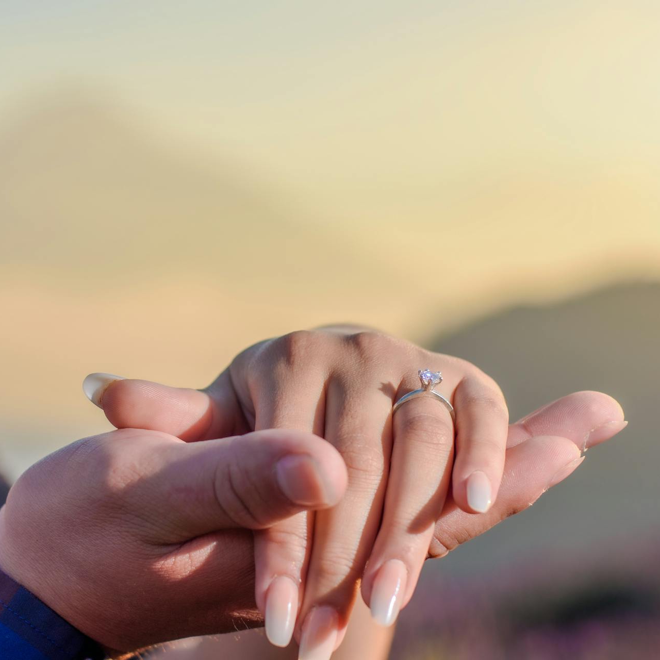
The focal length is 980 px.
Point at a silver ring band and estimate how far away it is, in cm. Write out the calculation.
Pixel: (427, 392)
Edges: (398, 399), (448, 400)
Size in the image = sqrt((448 - 398)^2 + (400 - 399)^2) = 50 px
Real size ≈ 1.8 cm
Depth = focal length * real size / size in the image = 980 * 1.8 / 50 = 35.3 cm
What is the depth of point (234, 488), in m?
0.276
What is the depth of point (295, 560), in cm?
29.9
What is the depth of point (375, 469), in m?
0.320
